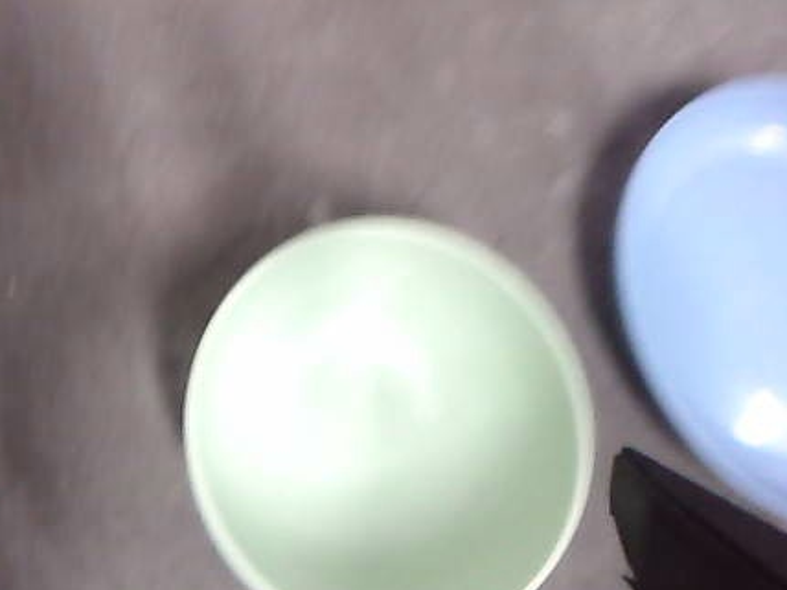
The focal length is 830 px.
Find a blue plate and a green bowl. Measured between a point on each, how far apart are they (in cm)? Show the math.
Blue plate: pixel (747, 230), depth ≈ 38.0 cm
Green bowl: pixel (392, 431), depth ≈ 32.1 cm
Offset in the image plane ≈ 18.5 cm
Depth offset = 38.0 − 32.1 = 5.9 cm
Straight-line distance = √(offset in the image plane² + depth offset²) = √(18.5² + 5.9²) = 19.4 cm
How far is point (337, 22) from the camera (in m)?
0.36
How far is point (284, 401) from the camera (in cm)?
31.8
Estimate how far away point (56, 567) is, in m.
0.28
